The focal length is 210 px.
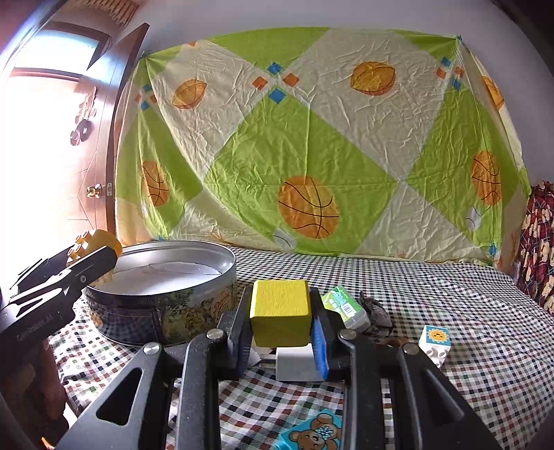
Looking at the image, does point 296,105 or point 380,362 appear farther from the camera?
point 296,105

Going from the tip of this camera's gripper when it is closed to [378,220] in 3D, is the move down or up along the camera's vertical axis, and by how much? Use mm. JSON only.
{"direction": "up", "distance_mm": 81}

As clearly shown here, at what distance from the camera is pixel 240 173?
1.800 ft

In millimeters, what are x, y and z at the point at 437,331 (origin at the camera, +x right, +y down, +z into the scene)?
(173, 102, 170)

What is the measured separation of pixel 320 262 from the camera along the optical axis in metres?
0.507

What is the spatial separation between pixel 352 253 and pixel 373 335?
0.332m

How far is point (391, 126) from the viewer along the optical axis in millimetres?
432

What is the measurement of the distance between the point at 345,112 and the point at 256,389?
57.5cm

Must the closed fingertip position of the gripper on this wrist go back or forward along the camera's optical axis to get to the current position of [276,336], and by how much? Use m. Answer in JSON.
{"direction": "back", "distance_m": 0.034}

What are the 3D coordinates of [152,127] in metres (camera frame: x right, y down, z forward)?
(-0.455, -0.396, 0.586)

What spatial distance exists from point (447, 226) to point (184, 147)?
80.1cm

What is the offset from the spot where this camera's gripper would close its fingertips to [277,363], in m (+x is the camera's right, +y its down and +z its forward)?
(-0.003, 0.069, 0.027)

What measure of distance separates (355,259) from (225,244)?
38.0cm

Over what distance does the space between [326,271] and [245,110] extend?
18.64 inches

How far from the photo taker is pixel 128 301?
0.560ft

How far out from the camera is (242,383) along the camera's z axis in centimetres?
15.8

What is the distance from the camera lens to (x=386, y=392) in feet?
0.440

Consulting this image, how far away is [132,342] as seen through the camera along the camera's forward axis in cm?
17.8

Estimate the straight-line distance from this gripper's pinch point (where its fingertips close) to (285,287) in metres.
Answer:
0.029

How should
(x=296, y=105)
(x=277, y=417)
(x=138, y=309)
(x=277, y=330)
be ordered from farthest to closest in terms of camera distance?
(x=296, y=105)
(x=138, y=309)
(x=277, y=417)
(x=277, y=330)

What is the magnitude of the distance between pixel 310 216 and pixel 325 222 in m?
0.041

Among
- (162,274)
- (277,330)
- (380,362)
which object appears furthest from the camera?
(162,274)

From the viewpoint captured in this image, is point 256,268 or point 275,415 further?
point 256,268

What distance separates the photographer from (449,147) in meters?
0.396

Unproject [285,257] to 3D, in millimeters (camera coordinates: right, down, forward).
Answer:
(15, 49, 548)

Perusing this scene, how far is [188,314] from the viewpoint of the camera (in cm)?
20.8

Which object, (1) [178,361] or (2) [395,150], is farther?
(2) [395,150]
